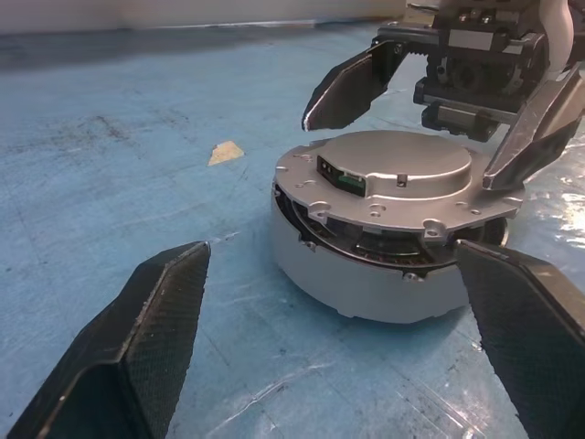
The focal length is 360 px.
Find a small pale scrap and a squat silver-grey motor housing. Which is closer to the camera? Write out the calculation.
Small pale scrap: pixel (226, 151), depth: about 25.0 cm
Squat silver-grey motor housing: pixel (372, 206), depth: about 11.8 cm
Comparison: 11.8 < 25.0
Answer: squat silver-grey motor housing
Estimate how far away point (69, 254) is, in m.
0.16
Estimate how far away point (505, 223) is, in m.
0.13
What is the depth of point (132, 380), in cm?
6.0
